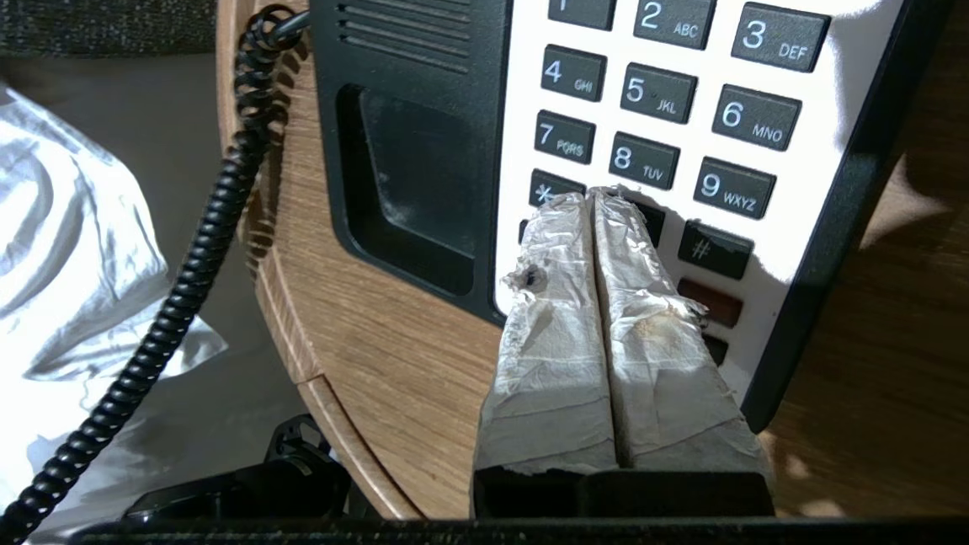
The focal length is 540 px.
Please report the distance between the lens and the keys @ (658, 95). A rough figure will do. About 11 centimetres
